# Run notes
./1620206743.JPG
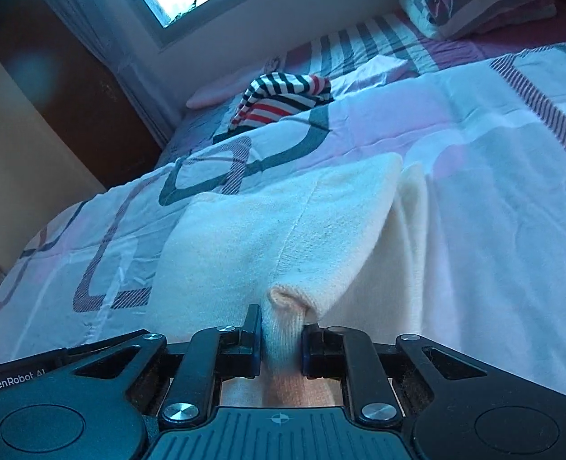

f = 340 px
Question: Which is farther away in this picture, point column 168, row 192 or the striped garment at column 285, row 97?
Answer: the striped garment at column 285, row 97

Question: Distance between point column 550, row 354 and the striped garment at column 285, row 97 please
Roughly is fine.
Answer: 0.81 metres

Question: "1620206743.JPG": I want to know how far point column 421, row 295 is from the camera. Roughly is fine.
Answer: 0.17 metres

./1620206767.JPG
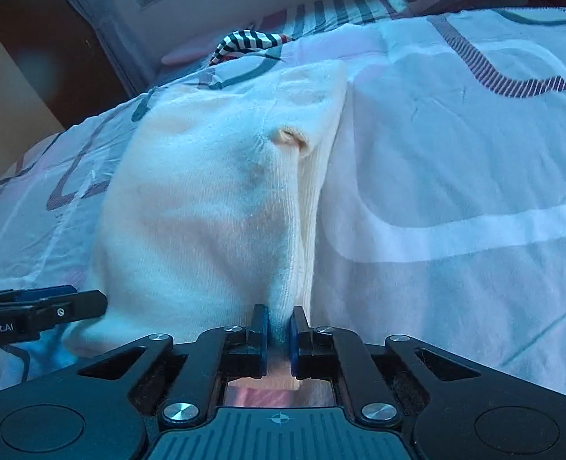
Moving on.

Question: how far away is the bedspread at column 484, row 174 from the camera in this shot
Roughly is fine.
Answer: 0.18 metres

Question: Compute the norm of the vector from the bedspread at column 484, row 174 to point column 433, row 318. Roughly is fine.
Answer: 0.10 metres

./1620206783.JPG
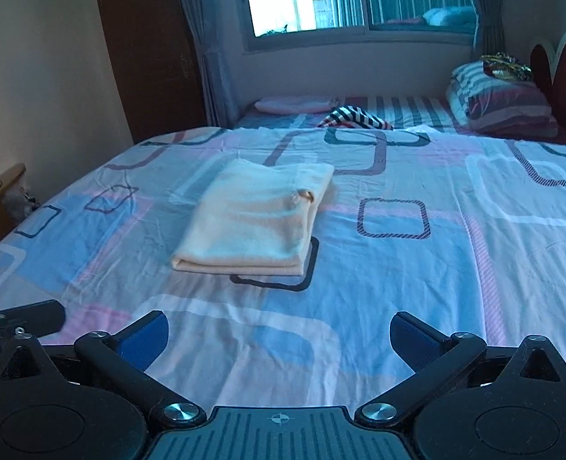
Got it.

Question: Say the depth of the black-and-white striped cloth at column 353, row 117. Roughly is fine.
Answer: 1.21 metres

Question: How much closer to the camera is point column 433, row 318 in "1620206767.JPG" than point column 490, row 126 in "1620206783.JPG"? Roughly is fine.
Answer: 1.20 metres

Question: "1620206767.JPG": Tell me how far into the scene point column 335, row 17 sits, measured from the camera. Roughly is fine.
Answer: 1.21 metres

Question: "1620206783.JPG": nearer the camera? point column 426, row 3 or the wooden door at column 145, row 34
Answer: point column 426, row 3

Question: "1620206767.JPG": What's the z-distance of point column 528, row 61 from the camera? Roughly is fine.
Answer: 0.23 metres

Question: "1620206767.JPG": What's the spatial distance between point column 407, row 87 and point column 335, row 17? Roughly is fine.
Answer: 1.23 metres

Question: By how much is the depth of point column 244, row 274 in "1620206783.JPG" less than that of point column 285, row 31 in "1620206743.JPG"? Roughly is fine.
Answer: 1.17 metres

